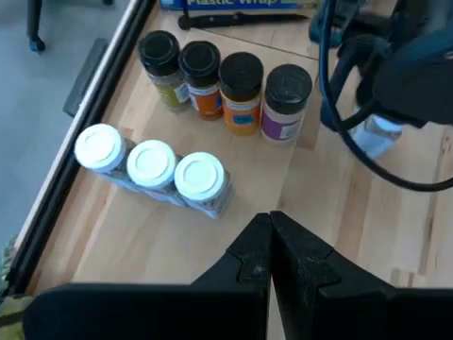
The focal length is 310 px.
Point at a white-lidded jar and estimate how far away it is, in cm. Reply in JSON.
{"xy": [102, 147], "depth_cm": 28.6}
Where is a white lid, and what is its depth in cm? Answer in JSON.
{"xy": [199, 170], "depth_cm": 27.8}
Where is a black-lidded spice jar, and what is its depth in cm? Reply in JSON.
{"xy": [199, 56], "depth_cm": 31.1}
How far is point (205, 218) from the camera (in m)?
0.372
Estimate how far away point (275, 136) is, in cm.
36.7
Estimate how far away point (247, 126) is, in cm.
37.0
